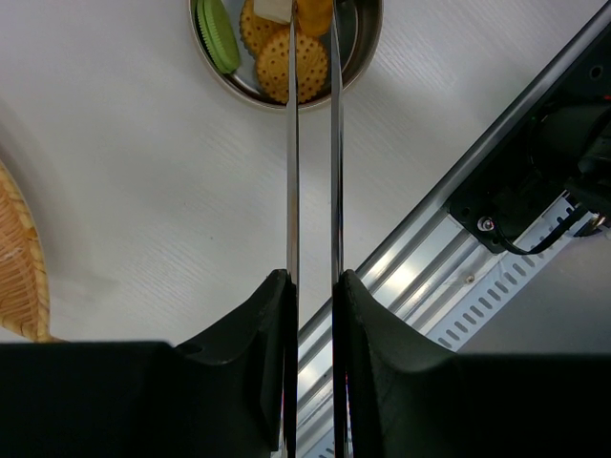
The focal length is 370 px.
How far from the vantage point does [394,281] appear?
1.088ft

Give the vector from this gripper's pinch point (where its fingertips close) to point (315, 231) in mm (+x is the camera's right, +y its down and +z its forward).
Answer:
(3, -18, 162)

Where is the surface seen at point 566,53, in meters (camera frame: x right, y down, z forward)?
(0.198, -0.136, 0.284)

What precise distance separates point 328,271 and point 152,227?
5.89 inches

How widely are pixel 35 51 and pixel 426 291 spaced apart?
0.352 meters

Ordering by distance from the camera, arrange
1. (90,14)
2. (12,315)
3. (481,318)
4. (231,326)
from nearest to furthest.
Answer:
(231,326)
(90,14)
(12,315)
(481,318)

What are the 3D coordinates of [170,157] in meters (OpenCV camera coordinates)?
(-0.105, -0.054, 0.280)

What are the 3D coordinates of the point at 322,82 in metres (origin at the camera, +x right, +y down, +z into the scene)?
(0.008, -0.099, 0.249)

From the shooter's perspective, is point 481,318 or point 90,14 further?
point 481,318

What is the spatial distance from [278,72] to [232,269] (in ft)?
0.527

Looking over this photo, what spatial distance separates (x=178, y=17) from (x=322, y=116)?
119 millimetres

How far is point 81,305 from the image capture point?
0.311 meters

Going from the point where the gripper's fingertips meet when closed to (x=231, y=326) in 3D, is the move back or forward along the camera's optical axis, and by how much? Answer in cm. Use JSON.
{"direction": "back", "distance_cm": 6.1}

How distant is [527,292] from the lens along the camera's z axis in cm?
35.3

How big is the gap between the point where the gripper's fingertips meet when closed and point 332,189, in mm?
160

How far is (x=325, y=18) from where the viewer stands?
0.728 ft

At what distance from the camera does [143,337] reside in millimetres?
327

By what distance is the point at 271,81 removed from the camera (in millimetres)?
242

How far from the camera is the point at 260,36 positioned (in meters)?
0.238

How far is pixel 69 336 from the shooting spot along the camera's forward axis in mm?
319

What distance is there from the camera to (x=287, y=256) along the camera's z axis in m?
0.311

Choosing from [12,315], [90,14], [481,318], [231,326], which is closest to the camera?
[231,326]

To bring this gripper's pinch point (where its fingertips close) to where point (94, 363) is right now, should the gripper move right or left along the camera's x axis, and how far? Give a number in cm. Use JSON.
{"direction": "left", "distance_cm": 2.0}

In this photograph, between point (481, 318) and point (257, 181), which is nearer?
point (257, 181)

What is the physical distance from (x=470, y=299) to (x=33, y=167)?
0.378 meters

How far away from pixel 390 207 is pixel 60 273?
27.6cm
